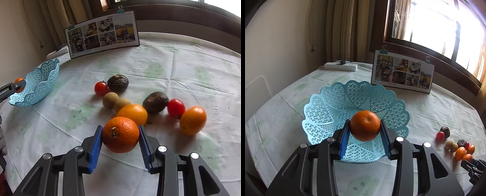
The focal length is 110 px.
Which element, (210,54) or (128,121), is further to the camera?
(210,54)

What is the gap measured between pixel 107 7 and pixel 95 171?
993 mm

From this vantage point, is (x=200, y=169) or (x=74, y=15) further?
(x=74, y=15)

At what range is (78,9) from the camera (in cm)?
59.0

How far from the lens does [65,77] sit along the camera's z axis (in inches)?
12.26

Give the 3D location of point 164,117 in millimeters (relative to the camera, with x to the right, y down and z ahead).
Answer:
(66, 30, 156)

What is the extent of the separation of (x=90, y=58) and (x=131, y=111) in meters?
0.306

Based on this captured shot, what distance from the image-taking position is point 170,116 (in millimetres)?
155

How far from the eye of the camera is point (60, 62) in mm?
434

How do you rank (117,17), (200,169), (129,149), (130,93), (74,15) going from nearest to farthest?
(200,169) < (129,149) < (130,93) < (117,17) < (74,15)

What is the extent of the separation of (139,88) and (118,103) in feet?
0.217

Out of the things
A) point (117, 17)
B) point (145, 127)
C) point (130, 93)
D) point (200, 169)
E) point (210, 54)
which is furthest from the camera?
point (117, 17)

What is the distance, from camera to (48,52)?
0.800 metres

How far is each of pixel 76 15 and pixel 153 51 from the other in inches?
28.46

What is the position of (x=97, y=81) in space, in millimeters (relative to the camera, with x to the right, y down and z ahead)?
(-56, -40, 257)

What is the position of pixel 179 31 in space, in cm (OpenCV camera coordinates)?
(37.0, -42.6, 53.9)

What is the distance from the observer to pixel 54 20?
0.636m

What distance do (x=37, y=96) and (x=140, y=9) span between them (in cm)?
75.3

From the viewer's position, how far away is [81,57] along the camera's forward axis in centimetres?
40.8

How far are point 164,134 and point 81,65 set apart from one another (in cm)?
31.9

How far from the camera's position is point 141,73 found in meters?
0.245

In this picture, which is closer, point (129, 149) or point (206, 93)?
point (129, 149)

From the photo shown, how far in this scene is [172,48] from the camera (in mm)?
317
